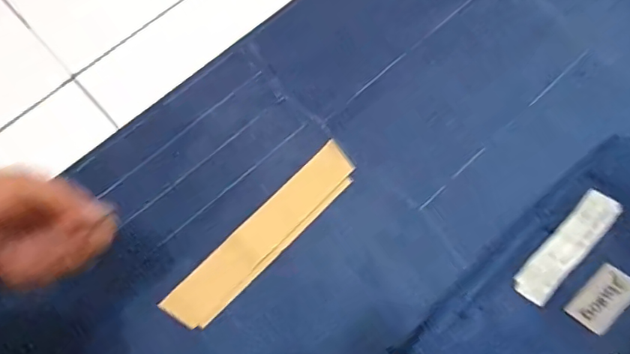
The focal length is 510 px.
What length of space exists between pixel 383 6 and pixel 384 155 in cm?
22.5

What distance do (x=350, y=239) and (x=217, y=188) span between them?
169 millimetres

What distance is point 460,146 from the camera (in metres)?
0.624

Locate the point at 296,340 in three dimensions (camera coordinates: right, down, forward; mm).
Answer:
(-20, 178, 553)

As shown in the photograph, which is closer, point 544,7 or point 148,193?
point 148,193

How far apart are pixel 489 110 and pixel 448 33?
12.6cm

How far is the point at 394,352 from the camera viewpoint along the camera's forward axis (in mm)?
537

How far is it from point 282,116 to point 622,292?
16.62 inches

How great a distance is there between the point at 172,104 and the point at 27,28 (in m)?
0.417

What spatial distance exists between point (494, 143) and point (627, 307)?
31.5 cm

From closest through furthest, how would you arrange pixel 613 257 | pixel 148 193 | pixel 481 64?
pixel 613 257, pixel 148 193, pixel 481 64

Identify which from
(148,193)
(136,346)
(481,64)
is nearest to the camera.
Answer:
(136,346)

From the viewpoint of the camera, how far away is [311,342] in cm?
55.2

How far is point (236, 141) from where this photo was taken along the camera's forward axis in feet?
2.077

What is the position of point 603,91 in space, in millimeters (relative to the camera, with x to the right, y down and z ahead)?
(363, -108, 642)

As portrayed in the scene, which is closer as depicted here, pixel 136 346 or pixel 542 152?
pixel 136 346

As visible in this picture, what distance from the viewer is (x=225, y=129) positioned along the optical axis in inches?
25.21

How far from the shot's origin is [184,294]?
0.559 meters

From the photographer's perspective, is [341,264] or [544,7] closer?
[341,264]

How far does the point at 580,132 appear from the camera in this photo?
62.1 cm

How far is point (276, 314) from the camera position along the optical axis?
56.1 cm

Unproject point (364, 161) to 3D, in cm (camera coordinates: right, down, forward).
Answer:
(5.9, -1.9, 61.5)

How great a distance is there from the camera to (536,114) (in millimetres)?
639
